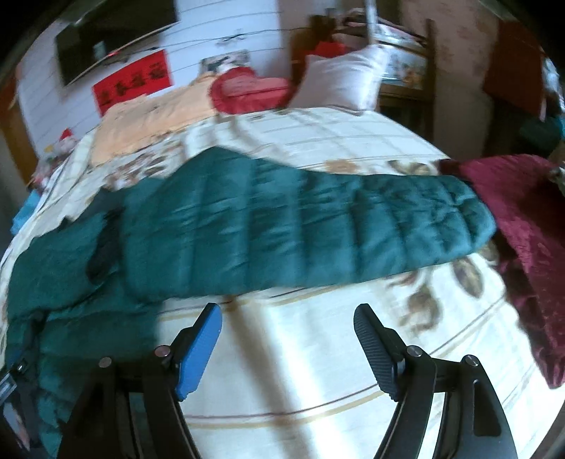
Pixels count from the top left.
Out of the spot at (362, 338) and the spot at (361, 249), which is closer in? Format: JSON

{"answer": "spot at (362, 338)"}

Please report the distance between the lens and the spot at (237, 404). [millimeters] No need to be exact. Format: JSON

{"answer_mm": 124}

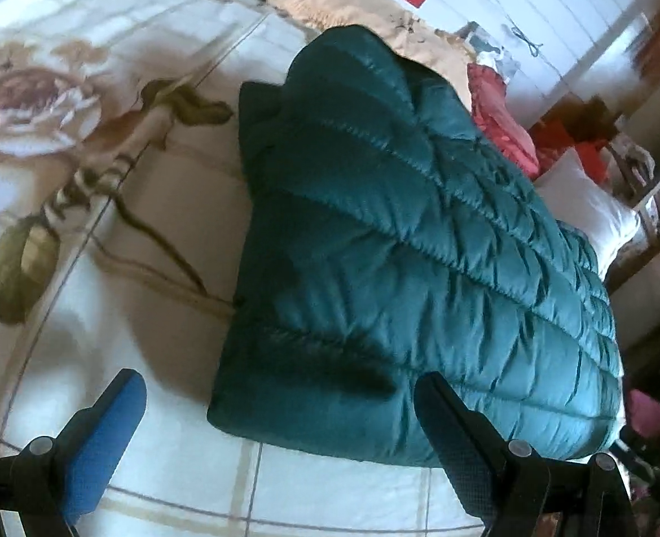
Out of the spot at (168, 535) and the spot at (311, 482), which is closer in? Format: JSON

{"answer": "spot at (168, 535)"}

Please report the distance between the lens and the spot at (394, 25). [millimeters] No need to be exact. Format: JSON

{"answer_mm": 751}

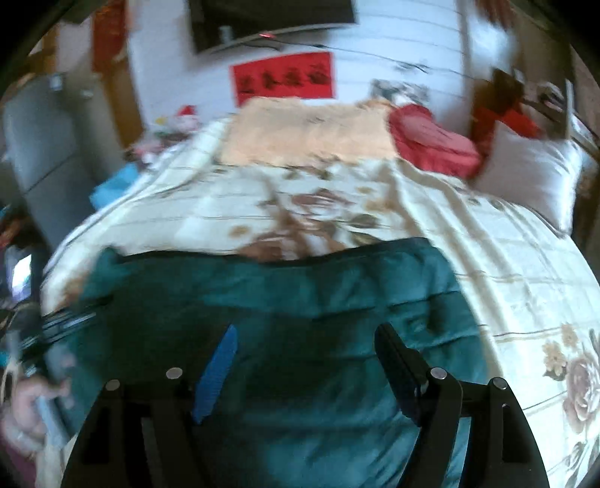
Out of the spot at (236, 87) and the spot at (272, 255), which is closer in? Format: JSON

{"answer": "spot at (272, 255)"}

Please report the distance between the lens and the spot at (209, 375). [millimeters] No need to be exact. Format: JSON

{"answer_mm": 72}

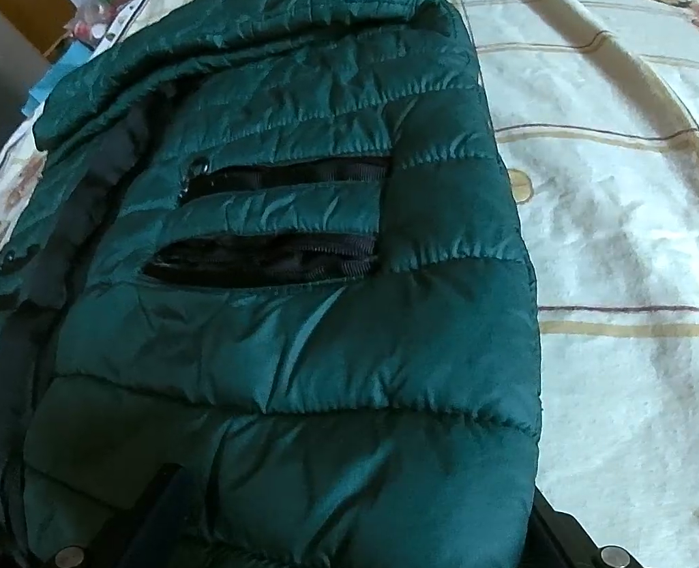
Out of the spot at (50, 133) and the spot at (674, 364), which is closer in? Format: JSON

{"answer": "spot at (674, 364)"}

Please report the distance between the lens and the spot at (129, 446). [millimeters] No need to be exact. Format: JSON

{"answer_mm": 123}

